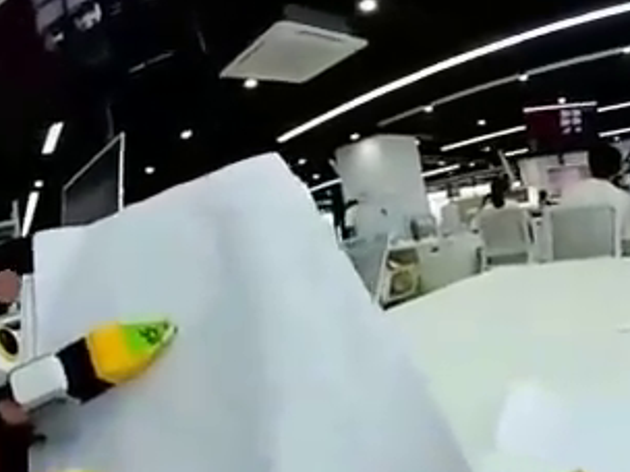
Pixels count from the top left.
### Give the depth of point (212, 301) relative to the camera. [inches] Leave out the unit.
9.4

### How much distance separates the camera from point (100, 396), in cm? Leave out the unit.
21.4

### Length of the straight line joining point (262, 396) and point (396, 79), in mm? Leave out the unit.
4973

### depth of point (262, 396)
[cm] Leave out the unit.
18.5

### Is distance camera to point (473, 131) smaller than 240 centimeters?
No.

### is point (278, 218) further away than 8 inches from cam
Yes.

